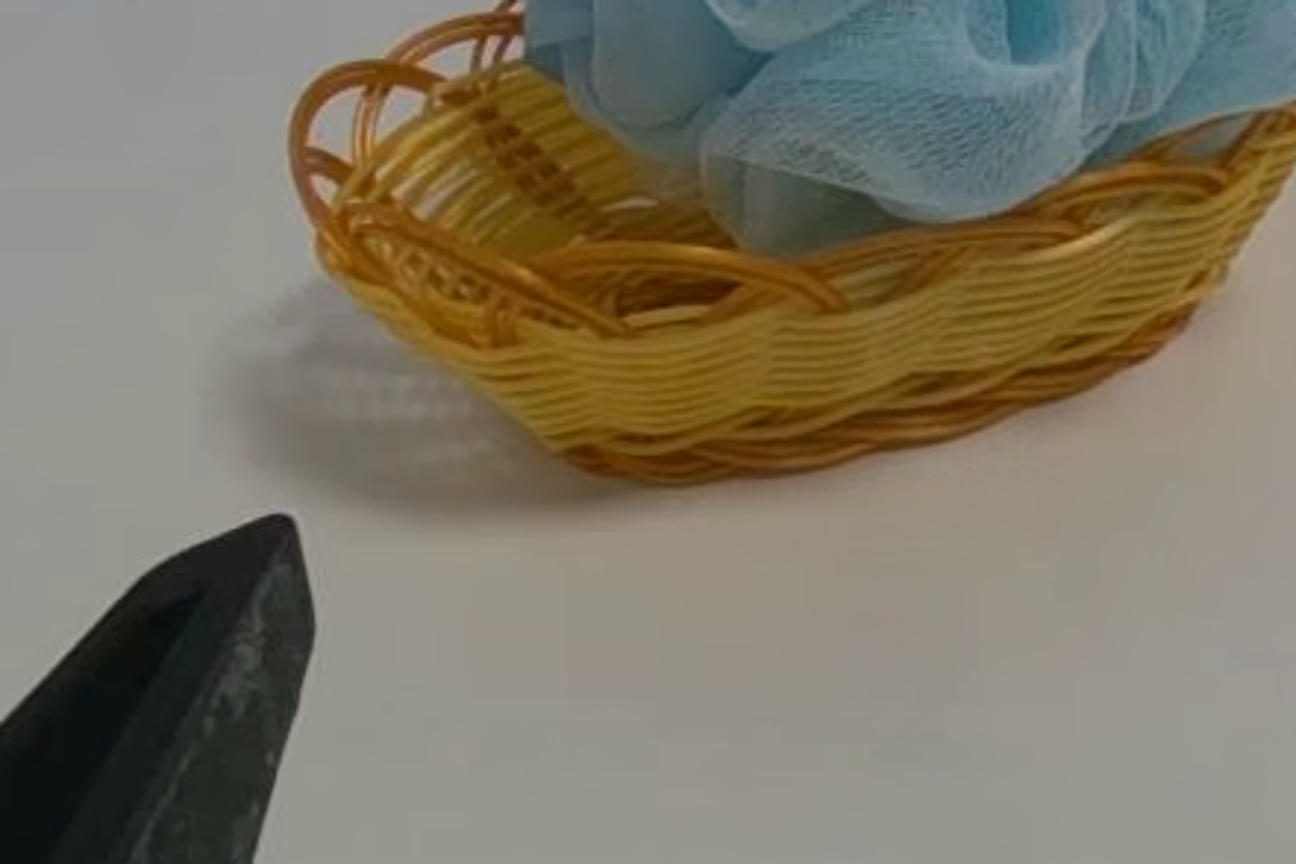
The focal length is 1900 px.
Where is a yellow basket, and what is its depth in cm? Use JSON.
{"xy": [759, 292], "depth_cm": 28.2}
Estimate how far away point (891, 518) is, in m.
0.30
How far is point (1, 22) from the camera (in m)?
0.51
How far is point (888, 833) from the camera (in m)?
0.25
